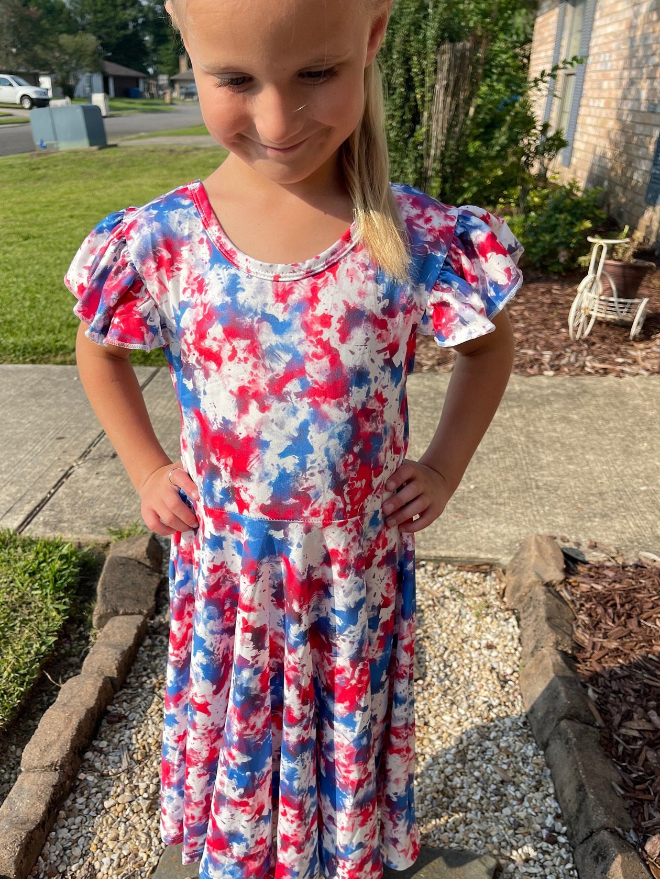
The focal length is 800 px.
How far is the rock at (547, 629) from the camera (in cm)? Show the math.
Edge pixels: (534, 586), (534, 655)
Physical size ~ 22.0 cm
Apparent size = 655 - 586 = 69 px
Distance from the camera = focal length * physical size / apparent size = 800 * 22.0 / 69 = 255.1 cm
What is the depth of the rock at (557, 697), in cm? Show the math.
Edge pixels: (546, 647), (581, 722)
Physical size ~ 23.6 cm
Apparent size = sqrt((581 - 546)**2 + (722 - 647)**2) = 83 px
Distance from the camera = focal length * physical size / apparent size = 800 * 23.6 / 83 = 227.5 cm
